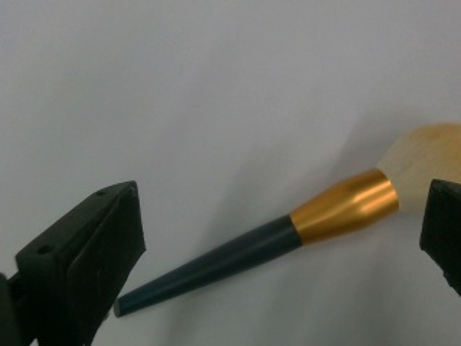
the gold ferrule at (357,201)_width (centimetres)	2.2
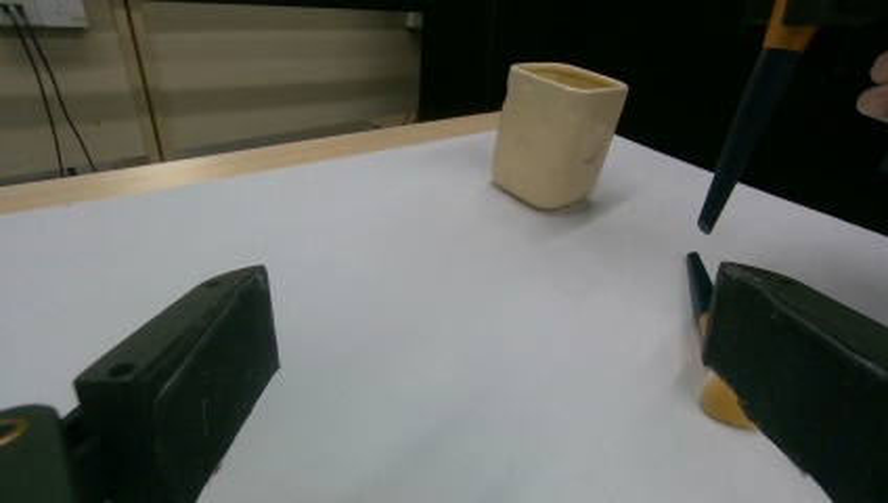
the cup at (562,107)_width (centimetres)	9.6
